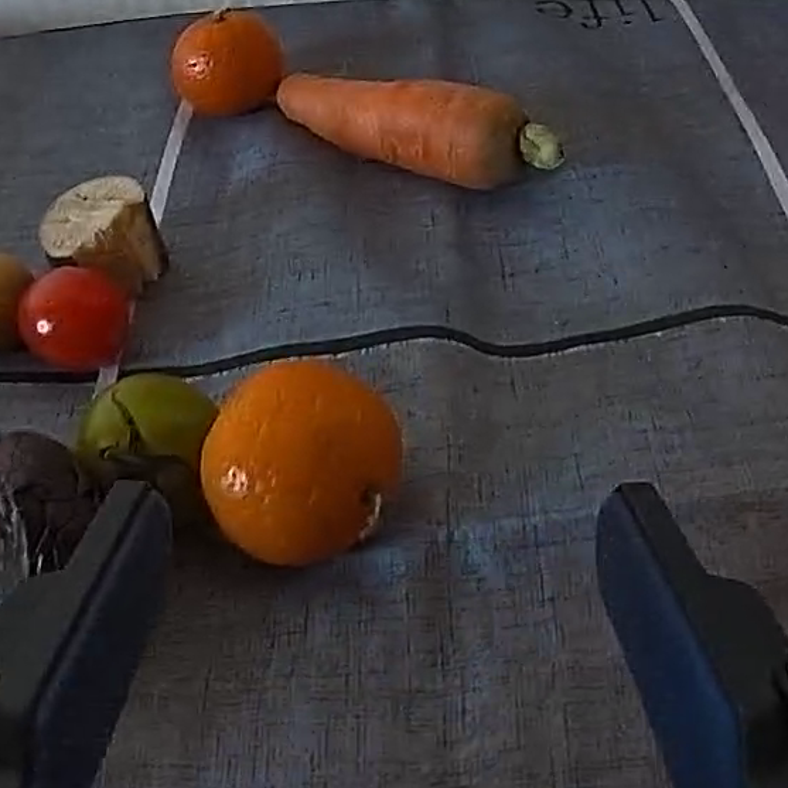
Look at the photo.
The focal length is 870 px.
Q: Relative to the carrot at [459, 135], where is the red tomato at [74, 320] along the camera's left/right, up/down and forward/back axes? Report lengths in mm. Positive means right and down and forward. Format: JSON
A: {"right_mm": -98, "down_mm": 51, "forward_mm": -37}
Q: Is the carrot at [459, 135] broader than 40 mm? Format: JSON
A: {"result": false}
